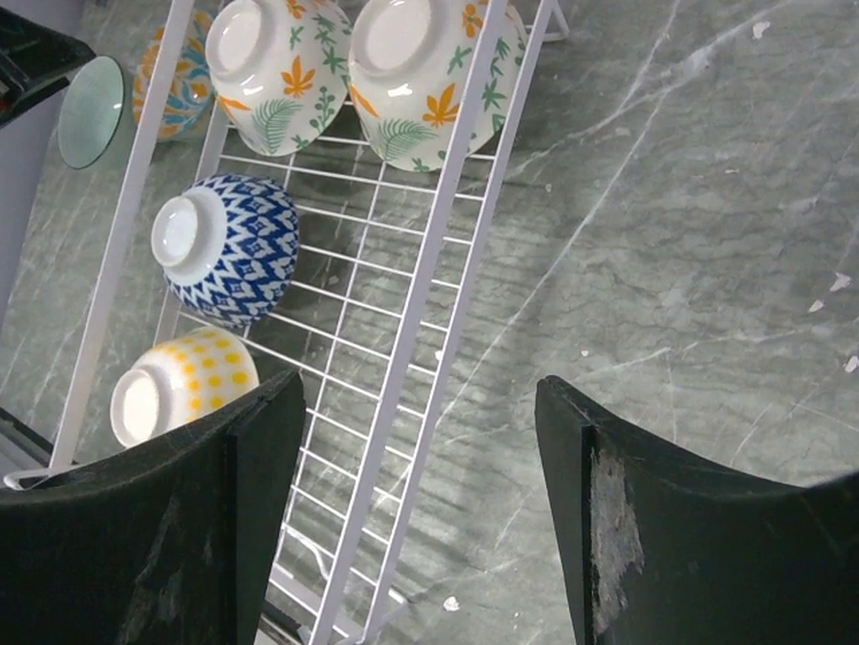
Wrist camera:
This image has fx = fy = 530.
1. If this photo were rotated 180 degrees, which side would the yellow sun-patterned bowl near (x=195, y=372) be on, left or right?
right
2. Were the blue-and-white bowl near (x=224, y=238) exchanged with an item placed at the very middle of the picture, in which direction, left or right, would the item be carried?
left
